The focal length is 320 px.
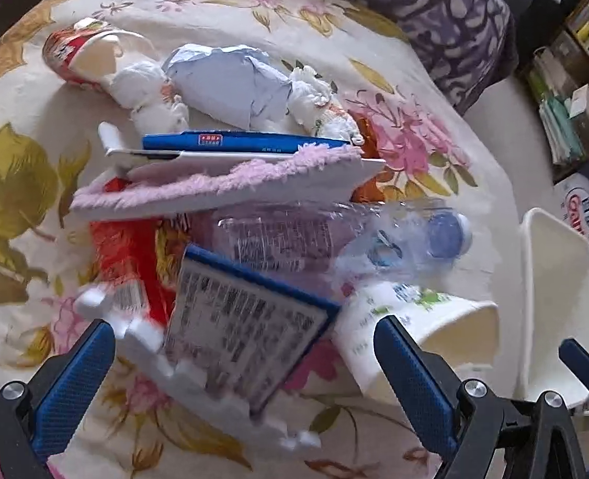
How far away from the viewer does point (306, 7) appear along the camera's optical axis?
0.290m

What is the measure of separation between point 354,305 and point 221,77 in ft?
0.526

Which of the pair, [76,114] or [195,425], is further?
[76,114]

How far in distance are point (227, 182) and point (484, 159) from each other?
300 mm

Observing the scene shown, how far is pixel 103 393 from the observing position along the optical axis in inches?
5.82

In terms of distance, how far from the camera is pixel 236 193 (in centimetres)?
13.4

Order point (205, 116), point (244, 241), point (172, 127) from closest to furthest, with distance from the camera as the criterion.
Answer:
point (244, 241) → point (172, 127) → point (205, 116)

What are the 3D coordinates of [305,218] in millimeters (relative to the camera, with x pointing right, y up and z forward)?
(5, 9, 142)

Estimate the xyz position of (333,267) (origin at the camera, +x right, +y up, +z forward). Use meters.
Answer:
(0.018, -0.013, 0.146)

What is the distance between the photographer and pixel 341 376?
0.189 meters

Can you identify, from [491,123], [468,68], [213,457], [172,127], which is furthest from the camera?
[491,123]

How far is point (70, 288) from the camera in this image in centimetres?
16.0

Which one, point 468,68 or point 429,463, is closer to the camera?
point 429,463

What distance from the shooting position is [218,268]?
104 mm

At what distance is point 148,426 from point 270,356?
98mm

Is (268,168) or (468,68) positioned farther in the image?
(468,68)

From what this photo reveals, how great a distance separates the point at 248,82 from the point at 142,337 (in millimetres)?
163

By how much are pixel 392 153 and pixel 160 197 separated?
0.193 metres

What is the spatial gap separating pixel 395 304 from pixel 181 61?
0.651ft

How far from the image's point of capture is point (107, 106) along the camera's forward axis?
0.660 feet

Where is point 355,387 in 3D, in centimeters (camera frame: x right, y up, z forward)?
(4.2, -9.4, 18.9)

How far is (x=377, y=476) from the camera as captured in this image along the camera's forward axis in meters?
0.173

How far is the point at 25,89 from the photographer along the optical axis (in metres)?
0.185
